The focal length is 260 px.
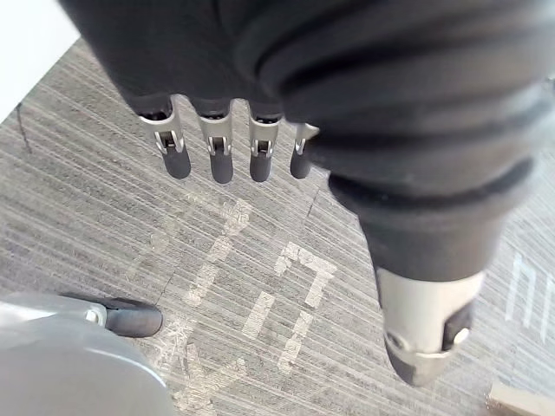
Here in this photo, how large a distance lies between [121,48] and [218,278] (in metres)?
0.558

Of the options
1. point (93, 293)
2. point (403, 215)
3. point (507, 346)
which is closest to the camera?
point (403, 215)

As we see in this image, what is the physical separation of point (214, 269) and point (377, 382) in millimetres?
512

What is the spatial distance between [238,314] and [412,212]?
0.590 metres

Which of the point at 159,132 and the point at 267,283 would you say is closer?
the point at 159,132

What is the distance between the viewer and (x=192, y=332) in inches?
21.77

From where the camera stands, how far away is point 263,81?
0.065 meters

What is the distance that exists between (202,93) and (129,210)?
0.550m

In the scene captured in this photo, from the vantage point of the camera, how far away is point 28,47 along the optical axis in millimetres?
381

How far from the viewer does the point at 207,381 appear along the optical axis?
1.801ft

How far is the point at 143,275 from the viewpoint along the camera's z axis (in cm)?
53.8

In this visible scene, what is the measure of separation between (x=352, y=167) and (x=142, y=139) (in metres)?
0.629

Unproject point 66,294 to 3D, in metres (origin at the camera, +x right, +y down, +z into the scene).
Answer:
(-0.413, 0.149, 0.494)

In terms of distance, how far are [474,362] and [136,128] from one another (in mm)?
1136

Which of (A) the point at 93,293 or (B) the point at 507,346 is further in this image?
(B) the point at 507,346

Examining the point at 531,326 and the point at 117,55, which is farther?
the point at 531,326

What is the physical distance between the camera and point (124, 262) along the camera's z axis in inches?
20.87

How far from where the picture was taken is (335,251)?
68.9cm

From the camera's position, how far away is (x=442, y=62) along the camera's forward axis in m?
0.041

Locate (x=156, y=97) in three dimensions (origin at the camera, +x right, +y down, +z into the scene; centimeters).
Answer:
(-4.7, -4.3, 9.5)

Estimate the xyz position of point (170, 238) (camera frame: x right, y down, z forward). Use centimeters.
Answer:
(-24.7, 5.0, 56.5)

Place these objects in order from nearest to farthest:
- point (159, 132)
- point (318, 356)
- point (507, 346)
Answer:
point (159, 132) < point (318, 356) < point (507, 346)

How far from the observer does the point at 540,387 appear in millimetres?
893
